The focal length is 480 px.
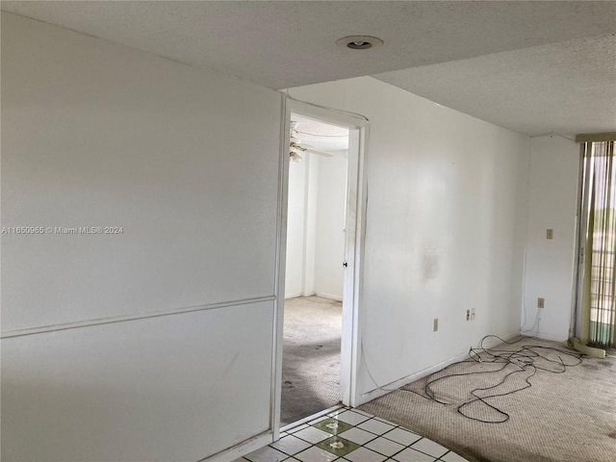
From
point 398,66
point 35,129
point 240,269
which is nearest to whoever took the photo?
point 35,129

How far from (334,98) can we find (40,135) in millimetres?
1869

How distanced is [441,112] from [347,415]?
256 centimetres

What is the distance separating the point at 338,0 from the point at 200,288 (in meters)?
1.50

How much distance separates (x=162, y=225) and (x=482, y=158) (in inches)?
139

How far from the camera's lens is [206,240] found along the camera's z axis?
2436 millimetres

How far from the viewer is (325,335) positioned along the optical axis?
17.8ft

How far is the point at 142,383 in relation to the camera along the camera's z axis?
7.22 feet

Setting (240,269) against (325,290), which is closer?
(240,269)

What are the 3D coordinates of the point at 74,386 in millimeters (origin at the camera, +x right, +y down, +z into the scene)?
(-952, 634, 1968)

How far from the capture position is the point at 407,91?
3.74m

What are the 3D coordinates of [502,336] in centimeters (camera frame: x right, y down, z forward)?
(215, 116, 531)

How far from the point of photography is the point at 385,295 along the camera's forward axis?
12.0 feet

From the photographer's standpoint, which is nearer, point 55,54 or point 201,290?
point 55,54

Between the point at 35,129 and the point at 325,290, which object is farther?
the point at 325,290

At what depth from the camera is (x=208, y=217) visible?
2.43 m

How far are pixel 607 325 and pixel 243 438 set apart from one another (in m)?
4.29

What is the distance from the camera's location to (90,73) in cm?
196

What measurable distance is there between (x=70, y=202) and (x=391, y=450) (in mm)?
2158

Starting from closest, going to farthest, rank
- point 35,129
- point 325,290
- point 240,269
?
point 35,129, point 240,269, point 325,290

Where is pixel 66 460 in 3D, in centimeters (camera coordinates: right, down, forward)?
(-98, 93, 196)

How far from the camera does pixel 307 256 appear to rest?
7.94m

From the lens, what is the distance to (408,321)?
152 inches
